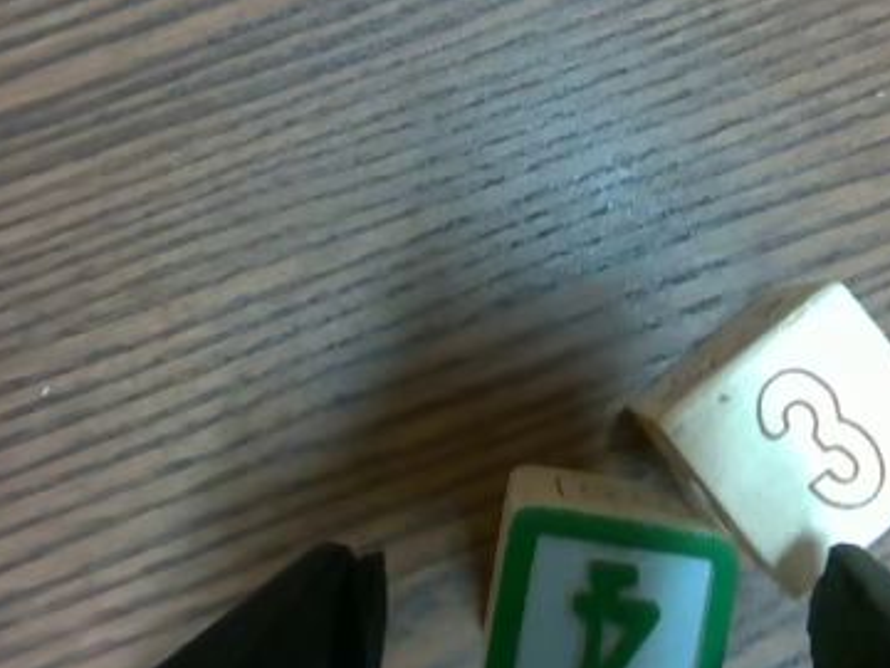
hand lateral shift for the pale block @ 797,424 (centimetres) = right 3.0
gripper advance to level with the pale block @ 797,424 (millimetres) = 14
